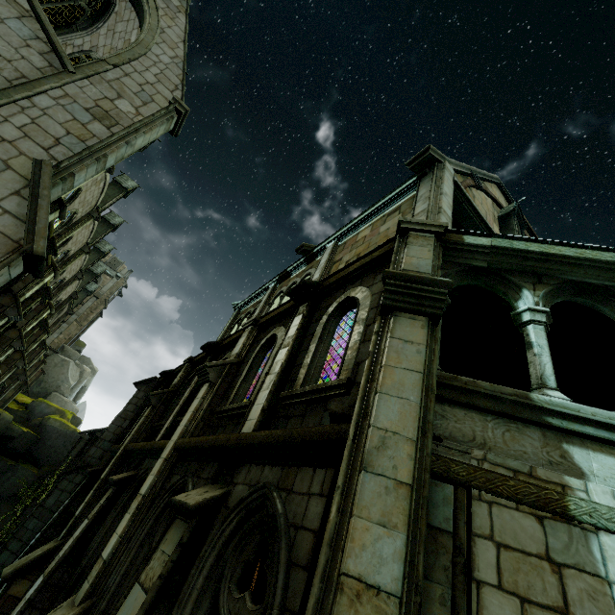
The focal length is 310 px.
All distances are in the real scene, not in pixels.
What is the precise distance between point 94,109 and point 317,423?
9599 mm

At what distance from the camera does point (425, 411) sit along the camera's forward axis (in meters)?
2.87

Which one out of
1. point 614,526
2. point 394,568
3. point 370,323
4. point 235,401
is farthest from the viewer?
point 235,401

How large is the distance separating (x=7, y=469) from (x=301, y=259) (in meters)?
35.0

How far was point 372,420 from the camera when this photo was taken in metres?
2.74

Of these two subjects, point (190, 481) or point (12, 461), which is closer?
point (190, 481)

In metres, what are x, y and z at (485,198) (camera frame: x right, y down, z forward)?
(7.05, -4.31, 12.16)

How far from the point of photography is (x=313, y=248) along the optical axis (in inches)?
526

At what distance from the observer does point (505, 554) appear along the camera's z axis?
2.34 metres

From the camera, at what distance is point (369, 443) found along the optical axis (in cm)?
260

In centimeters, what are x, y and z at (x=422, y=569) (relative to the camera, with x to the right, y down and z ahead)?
(80, 183, 215)

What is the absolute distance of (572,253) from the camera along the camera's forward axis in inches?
175

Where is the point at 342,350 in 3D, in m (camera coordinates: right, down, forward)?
(1.11, 1.36, 9.77)

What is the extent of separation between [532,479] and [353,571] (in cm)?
177

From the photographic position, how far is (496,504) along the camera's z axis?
2.54 m

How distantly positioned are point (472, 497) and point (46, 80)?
11525 mm

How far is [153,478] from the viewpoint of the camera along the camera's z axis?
5.93 m

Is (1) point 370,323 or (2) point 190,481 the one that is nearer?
(1) point 370,323

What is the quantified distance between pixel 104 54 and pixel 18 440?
33.7 m

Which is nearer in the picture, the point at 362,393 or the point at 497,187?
the point at 362,393

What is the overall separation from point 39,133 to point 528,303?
406 inches

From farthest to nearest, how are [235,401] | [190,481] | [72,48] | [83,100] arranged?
1. [72,48]
2. [83,100]
3. [235,401]
4. [190,481]

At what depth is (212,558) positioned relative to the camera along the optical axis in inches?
136
